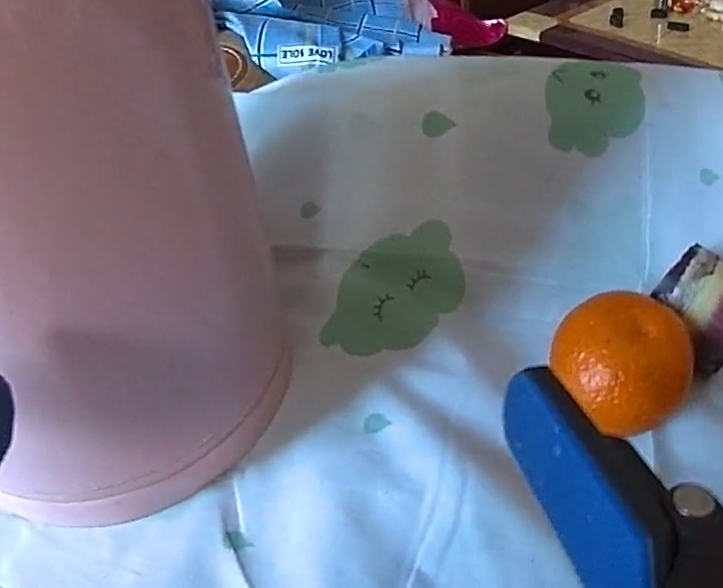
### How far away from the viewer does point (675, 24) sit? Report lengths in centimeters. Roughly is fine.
138 centimeters.

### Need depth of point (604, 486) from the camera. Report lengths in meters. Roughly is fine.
0.08 meters, roughly.

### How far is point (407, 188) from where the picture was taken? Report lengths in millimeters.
About 239 millimeters from the camera.

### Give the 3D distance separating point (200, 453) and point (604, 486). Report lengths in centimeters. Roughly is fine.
Around 12 centimeters, point to point.

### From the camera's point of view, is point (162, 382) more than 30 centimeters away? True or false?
False

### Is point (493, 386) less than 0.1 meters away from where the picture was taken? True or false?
False

